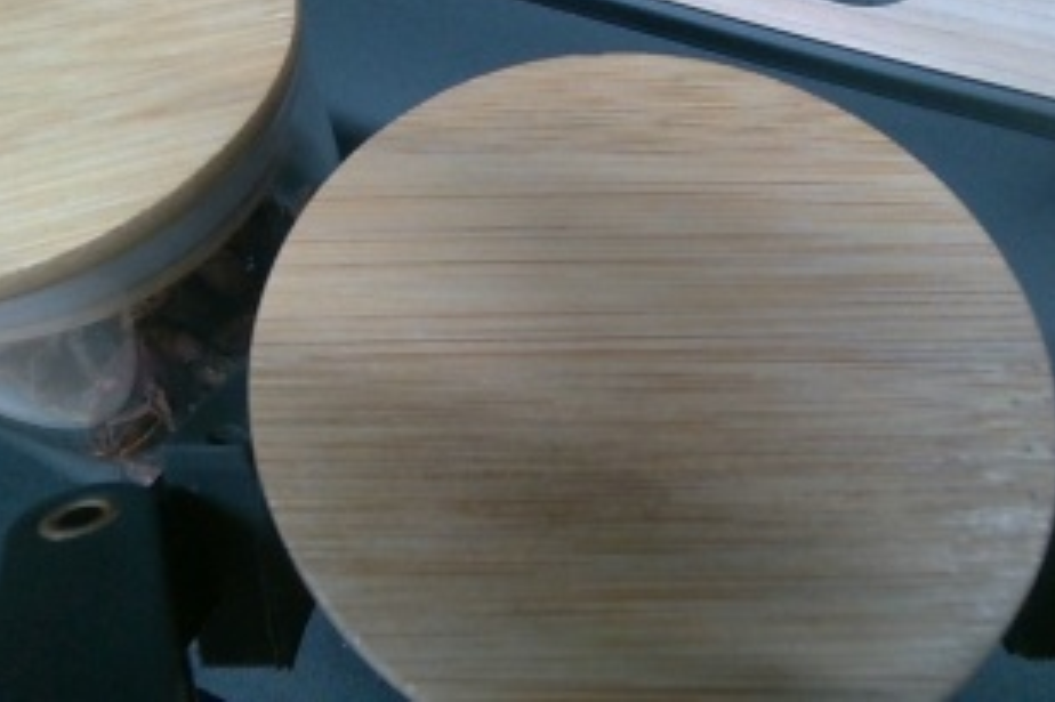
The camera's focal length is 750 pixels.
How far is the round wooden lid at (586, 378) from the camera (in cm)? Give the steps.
Physical size ≈ 6.1 cm
Edges: (251, 378), (1049, 378)
Size in pixels = 1049 − 251 = 798 px
Depth = focal length × physical size / size in pixels = 750 × 6.1 / 798 = 5.7 cm
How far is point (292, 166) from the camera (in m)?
0.09
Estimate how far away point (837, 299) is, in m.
0.06
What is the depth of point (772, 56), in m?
0.20
